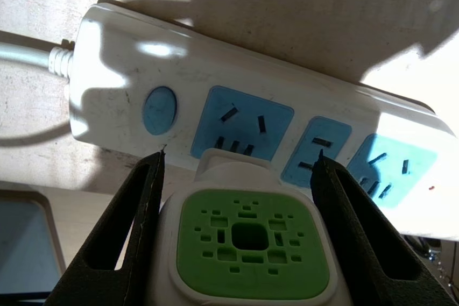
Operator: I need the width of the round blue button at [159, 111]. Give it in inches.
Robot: 0.6 inches
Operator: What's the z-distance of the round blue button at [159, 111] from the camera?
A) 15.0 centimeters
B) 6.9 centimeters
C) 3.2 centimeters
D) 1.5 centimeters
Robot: A
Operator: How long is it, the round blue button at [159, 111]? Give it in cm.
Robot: 2.1 centimeters
